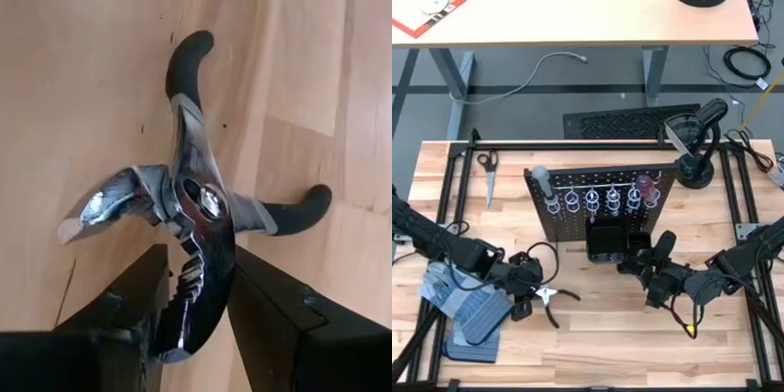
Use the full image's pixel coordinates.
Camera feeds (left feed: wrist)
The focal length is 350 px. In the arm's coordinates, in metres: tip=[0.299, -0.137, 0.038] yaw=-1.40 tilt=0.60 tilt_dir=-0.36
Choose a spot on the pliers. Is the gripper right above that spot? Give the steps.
Pliers: pixel (195, 285)
Going straight down, the gripper lands at: (155, 260)
Offset right in the image: about -0.010 m (measured parallel to the ground, though from here the point appears right of the landing spot)
Offset up in the image: about -0.005 m
Image right, in the arm's axes = (cos(yaw), sin(yaw)) = (cos(-1.40), sin(-1.40)) = (0.170, -0.985)
Image up, in the arm's axes = (-sin(yaw), cos(yaw)) = (0.985, 0.170)
Move = offset right * image right + offset up * image up = -0.010 * (0.170, -0.985) + (-0.005) * (0.985, 0.170) = (-0.007, 0.009) m
Goal = tip + move = (0.299, -0.137) + (-0.007, 0.009) = (0.292, -0.128) m
Distance to move = sqrt((-0.007)^2 + 0.009^2) = 0.011 m
Lined up (within 0.02 m)? 0.011 < 0.02, so yes
